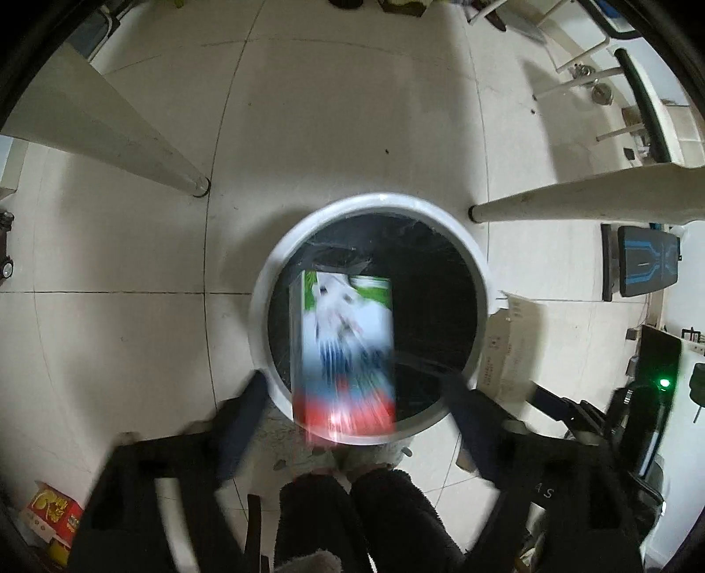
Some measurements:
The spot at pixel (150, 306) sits 46 centimeters from the camera.
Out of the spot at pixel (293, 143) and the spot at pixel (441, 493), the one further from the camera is the spot at pixel (441, 493).
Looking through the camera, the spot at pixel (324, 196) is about 51 centimeters away.
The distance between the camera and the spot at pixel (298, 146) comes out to 48 centimeters.
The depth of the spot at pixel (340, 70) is 46 centimeters.
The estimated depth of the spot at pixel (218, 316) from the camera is 50 centimeters.
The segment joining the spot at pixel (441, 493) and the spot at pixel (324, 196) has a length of 96 centimeters.
